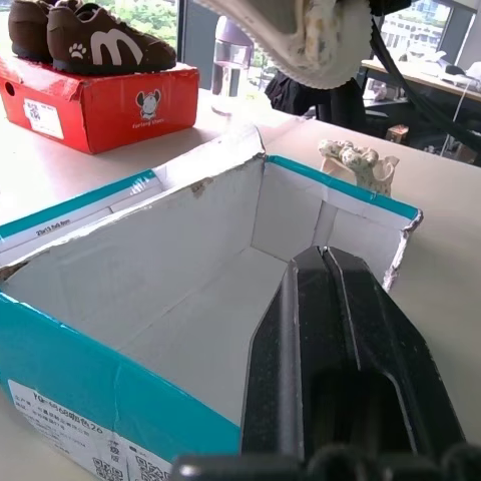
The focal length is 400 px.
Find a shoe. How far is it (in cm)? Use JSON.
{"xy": [90, 42], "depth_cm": 42.2}
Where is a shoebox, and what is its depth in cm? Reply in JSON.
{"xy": [92, 114], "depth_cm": 43.2}
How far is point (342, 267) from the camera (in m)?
0.076
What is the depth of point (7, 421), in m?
0.188
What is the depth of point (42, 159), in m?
0.423
